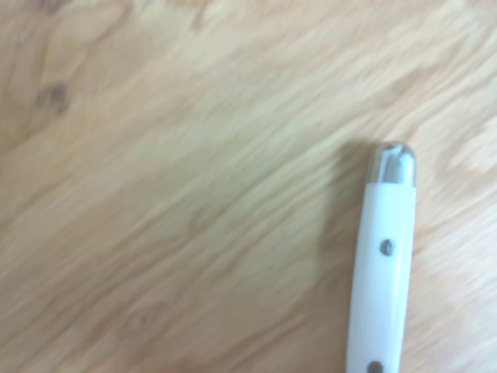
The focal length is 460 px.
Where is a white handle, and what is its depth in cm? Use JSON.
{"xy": [380, 285], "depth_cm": 13.6}
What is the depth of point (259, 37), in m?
0.16
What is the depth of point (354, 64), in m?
0.16
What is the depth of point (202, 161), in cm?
15.8
